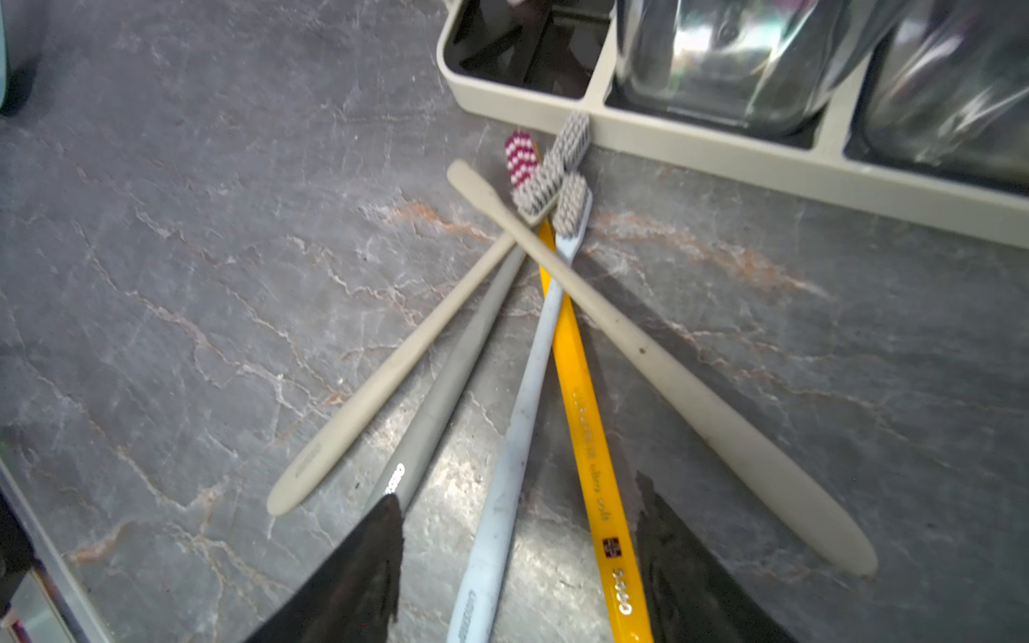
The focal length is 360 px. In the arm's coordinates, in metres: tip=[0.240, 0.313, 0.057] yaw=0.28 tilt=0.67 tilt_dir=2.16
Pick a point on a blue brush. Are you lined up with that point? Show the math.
Blue brush: at (517, 424)
Where the gripper would land if it went straight down: (546, 475)
Error right in the picture: about -0.008 m
Error up in the picture: about 0.019 m
Picture right, in the arm's axes = (cos(yaw), sin(yaw)) = (cos(0.28), sin(0.28)) = (0.961, 0.276)
Picture up, in the arm's axes = (-sin(yaw), cos(yaw)) = (-0.276, 0.961)
Move = error right * picture right + error up * picture up = -0.008 * (0.961, 0.276) + 0.019 * (-0.276, 0.961) = (-0.013, 0.016) m
Target = tip + move = (0.240, 0.313) + (-0.013, 0.016) = (0.227, 0.329) m
Length of the move = sqrt((-0.013)^2 + 0.016^2) = 0.021 m
Lined up (within 0.02 m)? 0.021 >= 0.02, so no
